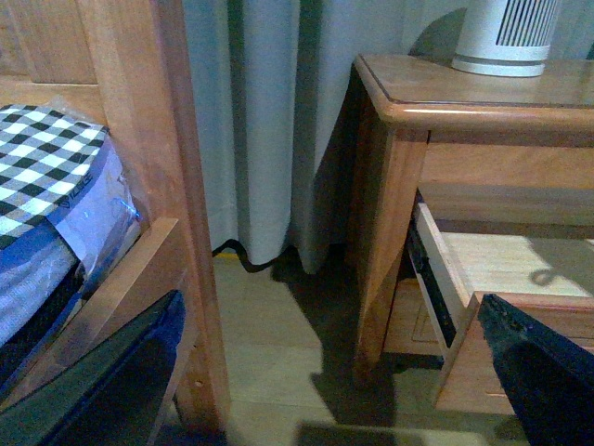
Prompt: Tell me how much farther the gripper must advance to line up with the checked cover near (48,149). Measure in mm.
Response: 186 mm.

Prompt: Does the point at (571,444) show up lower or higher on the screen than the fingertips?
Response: Lower.

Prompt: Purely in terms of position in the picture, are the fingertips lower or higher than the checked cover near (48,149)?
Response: Lower.

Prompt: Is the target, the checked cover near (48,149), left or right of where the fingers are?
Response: Left.

